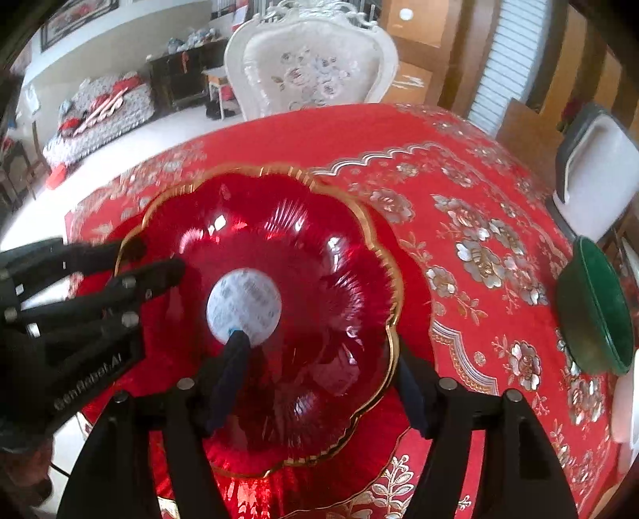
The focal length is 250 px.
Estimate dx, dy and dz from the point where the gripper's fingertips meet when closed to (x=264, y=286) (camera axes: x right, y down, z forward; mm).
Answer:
(-29, -29, 3)

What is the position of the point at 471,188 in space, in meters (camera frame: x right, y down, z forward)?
(0.200, -0.108, 0.259)

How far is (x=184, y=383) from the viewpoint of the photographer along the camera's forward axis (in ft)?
0.230

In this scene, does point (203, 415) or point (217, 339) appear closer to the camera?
point (203, 415)

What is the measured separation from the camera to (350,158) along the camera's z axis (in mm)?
260

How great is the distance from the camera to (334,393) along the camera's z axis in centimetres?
10.5

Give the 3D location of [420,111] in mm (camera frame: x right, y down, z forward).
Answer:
(227, -349, 417)

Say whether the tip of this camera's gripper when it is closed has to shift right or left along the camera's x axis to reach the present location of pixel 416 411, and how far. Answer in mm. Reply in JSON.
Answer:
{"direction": "right", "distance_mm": 33}

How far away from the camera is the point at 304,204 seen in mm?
131

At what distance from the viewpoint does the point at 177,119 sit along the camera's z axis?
199.7cm

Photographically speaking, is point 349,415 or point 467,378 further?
point 467,378

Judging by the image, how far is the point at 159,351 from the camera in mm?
113

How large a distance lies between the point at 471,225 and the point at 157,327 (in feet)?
0.931

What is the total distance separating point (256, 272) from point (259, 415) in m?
0.077

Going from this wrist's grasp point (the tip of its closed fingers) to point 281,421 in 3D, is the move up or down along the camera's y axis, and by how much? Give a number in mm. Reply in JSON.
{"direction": "down", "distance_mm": 34}

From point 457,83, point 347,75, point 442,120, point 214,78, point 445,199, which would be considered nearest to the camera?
point 445,199

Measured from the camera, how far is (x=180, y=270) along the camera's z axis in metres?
0.127

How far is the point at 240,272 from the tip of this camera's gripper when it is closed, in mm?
57

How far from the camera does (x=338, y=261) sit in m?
0.127

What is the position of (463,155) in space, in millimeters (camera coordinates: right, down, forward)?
(239, -190, 316)

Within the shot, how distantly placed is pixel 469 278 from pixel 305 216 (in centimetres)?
14.8

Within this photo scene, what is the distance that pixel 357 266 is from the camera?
0.119 meters

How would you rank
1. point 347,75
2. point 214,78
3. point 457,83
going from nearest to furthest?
point 347,75 → point 457,83 → point 214,78

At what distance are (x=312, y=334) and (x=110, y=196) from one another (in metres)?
0.284

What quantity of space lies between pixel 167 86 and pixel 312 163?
307.4 centimetres

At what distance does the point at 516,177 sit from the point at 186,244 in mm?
510

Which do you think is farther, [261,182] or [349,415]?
[261,182]
